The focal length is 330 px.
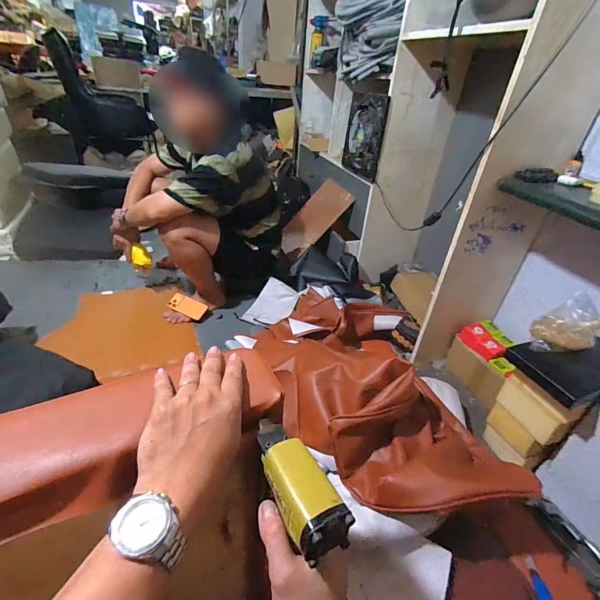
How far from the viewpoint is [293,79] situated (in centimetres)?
197.4

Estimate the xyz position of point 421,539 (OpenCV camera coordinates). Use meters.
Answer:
(0.259, 0.512, 0.712)

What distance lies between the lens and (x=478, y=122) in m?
1.183

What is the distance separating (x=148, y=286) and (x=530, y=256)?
56.91 inches

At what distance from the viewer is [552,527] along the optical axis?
77.3 cm

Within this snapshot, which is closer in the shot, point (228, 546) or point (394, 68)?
point (228, 546)

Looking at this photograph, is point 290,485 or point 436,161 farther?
point 436,161

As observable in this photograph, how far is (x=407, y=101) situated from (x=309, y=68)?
33.08 inches

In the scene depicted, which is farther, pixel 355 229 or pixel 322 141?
pixel 322 141

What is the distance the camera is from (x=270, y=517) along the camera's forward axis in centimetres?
32.2

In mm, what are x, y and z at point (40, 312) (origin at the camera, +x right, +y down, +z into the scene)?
(-980, 46, 1258)

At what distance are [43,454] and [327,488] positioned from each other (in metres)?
0.254

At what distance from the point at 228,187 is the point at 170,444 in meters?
1.013

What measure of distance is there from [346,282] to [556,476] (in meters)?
0.885

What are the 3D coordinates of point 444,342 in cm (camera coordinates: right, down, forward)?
(52.3, 15.2, 120.5)

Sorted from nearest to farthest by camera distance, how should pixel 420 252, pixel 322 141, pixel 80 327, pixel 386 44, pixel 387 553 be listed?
1. pixel 387 553
2. pixel 386 44
3. pixel 80 327
4. pixel 420 252
5. pixel 322 141

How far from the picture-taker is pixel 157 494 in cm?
27.5

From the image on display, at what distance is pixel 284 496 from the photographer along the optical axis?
0.289 m

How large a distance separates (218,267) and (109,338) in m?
0.488

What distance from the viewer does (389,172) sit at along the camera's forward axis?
126.8cm

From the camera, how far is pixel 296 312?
137.1 centimetres

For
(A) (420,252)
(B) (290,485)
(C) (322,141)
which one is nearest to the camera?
(B) (290,485)

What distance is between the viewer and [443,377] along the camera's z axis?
112.9 centimetres
